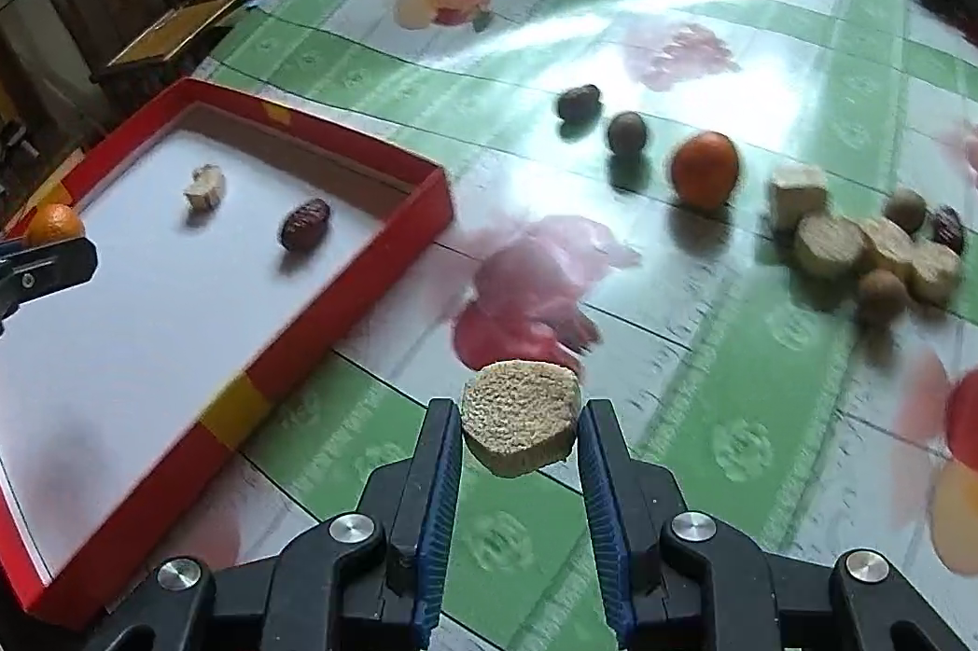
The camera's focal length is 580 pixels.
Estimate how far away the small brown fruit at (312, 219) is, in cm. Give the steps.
True size: about 2.9 cm
Endpoints: (285, 247), (328, 204)
Size in pixels = sqrt((328 - 285)^2 + (247 - 204)^2) = 61 px
Depth = focal length * true size / size in pixels = 580 * 2.9 / 61 = 27.6 cm
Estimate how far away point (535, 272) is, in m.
0.246
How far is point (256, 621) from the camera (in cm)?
6.3
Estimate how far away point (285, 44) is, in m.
0.405
